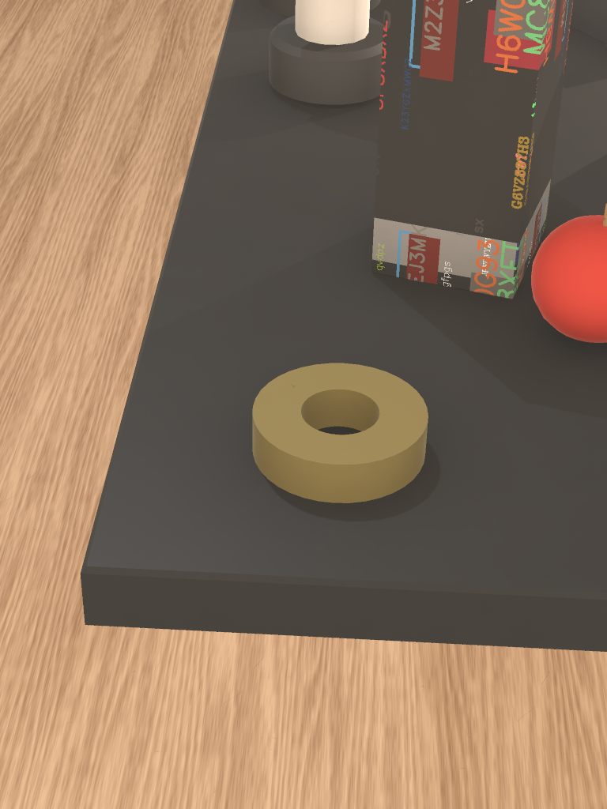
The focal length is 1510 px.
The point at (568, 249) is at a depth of 66.5 cm.
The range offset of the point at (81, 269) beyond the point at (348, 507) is 162.1 cm.
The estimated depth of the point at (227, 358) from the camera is 67.7 cm.
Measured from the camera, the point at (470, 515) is 58.9 cm away.
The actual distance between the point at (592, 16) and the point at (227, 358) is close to 45.5 cm.
